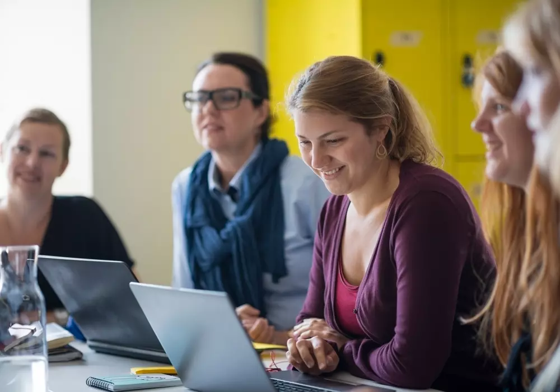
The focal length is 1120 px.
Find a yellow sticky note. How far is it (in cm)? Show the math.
Pixel: (154, 370)
Edge pixels: (130, 370), (176, 371)
Span in the image = √((176 − 130)² + (371 − 370)²) = 46 px
Physical span ≈ 7.4 cm
Depth = focal length × physical span / span in the image = 1120 × 7.4 / 46 = 180.2 cm
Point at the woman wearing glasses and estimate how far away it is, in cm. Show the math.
Pixel: (243, 201)
Edge pixels: (223, 53), (264, 342)
Span in the image = √((264 − 223)² + (342 − 53)²) = 292 px
Physical span ≈ 64.7 cm
Depth = focal length × physical span / span in the image = 1120 × 64.7 / 292 = 248.2 cm
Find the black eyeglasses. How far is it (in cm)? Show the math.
Pixel: (218, 98)
Edge pixels: (182, 99), (261, 98)
Span in the image = √((261 − 182)² + (99 − 98)²) = 79 px
Physical span ≈ 17.6 cm
Depth = focal length × physical span / span in the image = 1120 × 17.6 / 79 = 249.5 cm
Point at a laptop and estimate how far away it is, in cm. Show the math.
Pixel: (103, 306)
Edge pixels: (40, 255), (164, 363)
Span in the image = √((164 − 40)² + (363 − 255)²) = 164 px
Physical span ≈ 27.8 cm
Depth = focal length × physical span / span in the image = 1120 × 27.8 / 164 = 189.9 cm
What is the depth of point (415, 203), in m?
1.762
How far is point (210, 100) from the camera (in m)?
2.486
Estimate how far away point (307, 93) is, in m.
1.819
